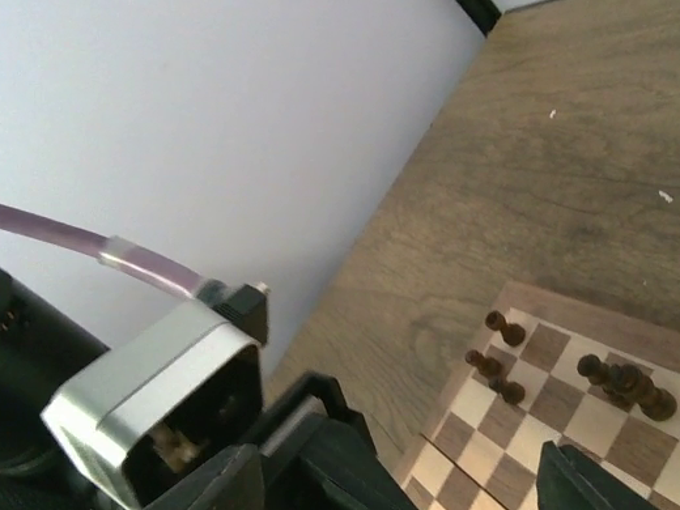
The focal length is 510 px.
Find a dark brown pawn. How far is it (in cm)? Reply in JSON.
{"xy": [514, 335], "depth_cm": 37.3}
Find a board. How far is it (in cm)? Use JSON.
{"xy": [467, 472], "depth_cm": 35.4}
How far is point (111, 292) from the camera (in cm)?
62.3
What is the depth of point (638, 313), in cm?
34.6
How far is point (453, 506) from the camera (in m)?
0.349
